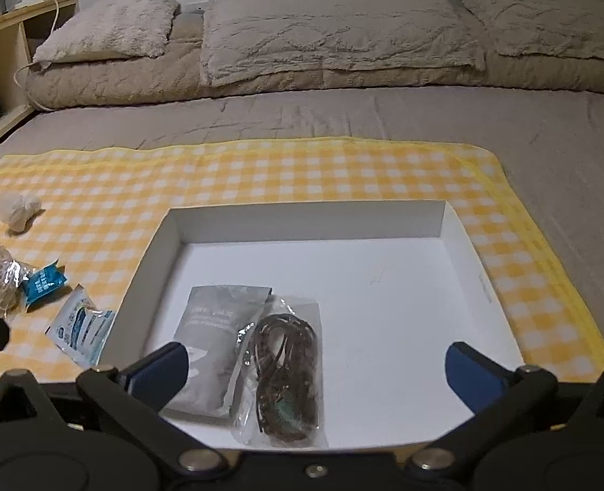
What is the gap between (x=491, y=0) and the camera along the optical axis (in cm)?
92.6

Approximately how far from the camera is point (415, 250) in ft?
1.431

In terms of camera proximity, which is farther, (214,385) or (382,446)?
(214,385)

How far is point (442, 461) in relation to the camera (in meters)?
0.053

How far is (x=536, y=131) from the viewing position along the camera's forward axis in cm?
68.8

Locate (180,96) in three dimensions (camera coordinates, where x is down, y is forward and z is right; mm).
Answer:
(-358, 886, -296)

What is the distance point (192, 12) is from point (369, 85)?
0.604 meters

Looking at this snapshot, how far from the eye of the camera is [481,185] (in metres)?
0.540

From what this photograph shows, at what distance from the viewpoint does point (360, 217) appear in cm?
44.4

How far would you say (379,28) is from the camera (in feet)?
2.862

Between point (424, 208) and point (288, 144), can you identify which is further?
point (288, 144)

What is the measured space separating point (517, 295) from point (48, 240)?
604 mm

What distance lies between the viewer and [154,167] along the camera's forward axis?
2.058ft

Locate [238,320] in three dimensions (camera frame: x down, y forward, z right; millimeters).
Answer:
(67, 348, -56)

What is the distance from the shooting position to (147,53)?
2.932ft

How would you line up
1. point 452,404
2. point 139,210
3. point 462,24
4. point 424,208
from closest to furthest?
point 452,404, point 424,208, point 139,210, point 462,24

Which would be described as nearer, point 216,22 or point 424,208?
point 424,208

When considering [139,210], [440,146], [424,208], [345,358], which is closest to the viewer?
[345,358]

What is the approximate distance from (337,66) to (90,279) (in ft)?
2.382

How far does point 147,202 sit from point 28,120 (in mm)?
688

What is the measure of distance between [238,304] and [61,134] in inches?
28.21

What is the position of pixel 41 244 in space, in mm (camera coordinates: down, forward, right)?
(-2, 484, -374)

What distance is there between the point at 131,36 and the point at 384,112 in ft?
2.215
